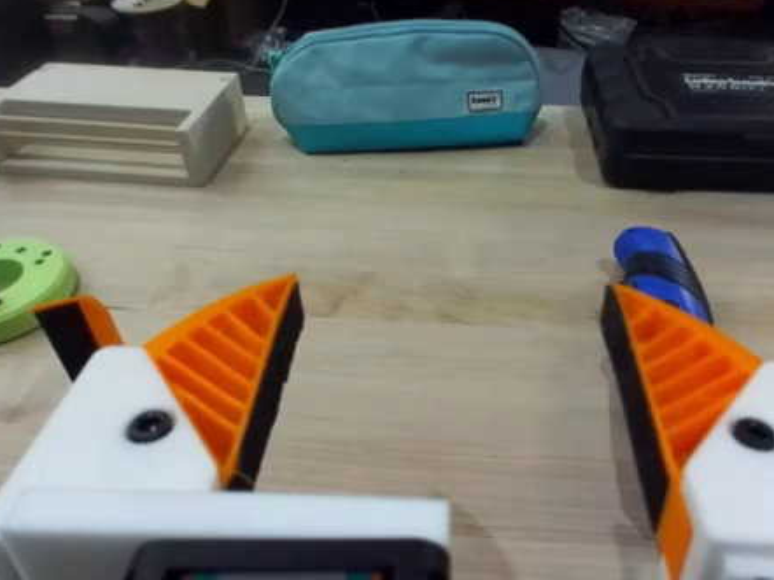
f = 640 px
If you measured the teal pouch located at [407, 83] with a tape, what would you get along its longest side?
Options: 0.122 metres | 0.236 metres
0.236 metres
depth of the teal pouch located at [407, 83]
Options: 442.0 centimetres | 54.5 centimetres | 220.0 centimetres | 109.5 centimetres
54.5 centimetres
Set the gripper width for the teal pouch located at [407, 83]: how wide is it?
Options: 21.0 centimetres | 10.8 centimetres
10.8 centimetres
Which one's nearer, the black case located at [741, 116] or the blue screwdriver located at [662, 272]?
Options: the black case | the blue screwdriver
the blue screwdriver
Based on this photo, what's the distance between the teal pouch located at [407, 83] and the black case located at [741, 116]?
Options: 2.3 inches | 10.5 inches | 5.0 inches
10.5 inches
